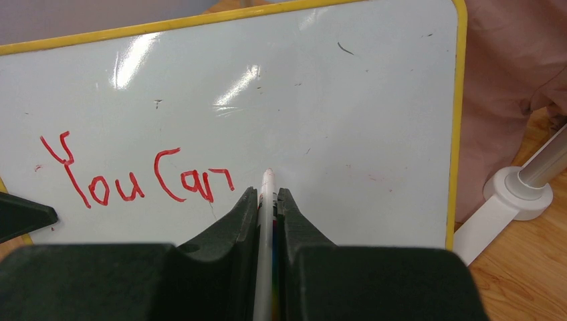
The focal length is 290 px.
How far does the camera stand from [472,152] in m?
0.36

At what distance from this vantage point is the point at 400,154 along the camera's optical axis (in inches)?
8.52

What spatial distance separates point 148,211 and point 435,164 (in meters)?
0.23

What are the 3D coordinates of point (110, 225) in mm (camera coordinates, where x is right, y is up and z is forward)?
(-136, -53, 228)

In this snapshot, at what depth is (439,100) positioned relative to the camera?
0.670ft

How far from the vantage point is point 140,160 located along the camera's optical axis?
0.698 ft

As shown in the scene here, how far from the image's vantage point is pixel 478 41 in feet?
0.82

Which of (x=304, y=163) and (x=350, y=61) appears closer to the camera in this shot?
(x=350, y=61)

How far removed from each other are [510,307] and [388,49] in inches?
11.13

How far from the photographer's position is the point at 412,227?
0.23 m

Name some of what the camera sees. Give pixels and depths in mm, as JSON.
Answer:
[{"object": "marker", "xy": [267, 190], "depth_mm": 153}]

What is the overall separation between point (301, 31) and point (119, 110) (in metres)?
0.14

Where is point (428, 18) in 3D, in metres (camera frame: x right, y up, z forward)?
(0.097, 0.092, 0.188)

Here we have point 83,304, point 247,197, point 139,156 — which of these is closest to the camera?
point 83,304

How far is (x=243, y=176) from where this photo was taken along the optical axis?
0.22 m

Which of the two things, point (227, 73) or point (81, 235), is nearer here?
point (227, 73)

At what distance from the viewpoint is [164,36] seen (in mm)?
188

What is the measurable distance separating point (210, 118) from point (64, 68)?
0.10 metres
